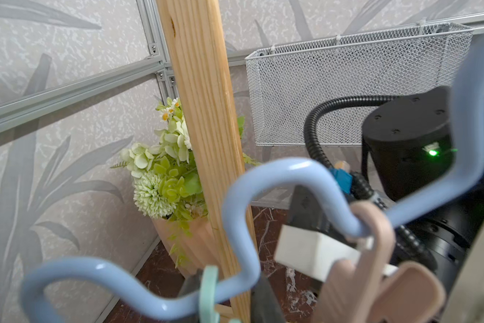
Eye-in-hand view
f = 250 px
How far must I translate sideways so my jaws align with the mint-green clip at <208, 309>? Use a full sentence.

Relative to the jaws, the side-to-side position of the mint-green clip at <208, 309> is 0.5 cm left.

